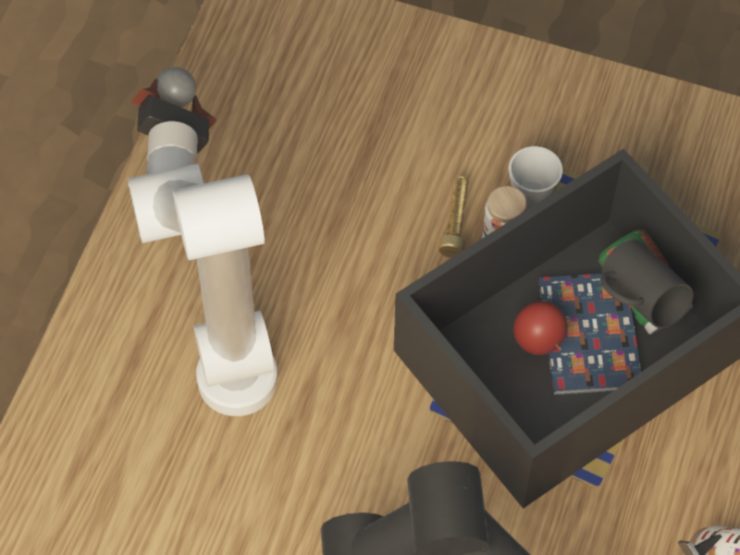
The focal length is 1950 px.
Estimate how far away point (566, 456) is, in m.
2.614
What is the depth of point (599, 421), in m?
2.588
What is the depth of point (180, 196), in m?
2.326
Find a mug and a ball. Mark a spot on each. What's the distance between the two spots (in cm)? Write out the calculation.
Mug: pixel (646, 284), depth ≈ 264.1 cm
Ball: pixel (176, 86), depth ≈ 264.5 cm
Gap in the image plane ≈ 69.0 cm
Depth gap = 264.5 - 264.1 = 0.4 cm
Total distance = sqrt(gap in the image plane^2 + depth gap^2) = sqrt(69.0^2 + 0.4^2) = 69.0 cm
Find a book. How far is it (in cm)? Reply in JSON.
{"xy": [590, 337], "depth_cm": 278.5}
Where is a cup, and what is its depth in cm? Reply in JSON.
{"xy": [535, 173], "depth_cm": 291.2}
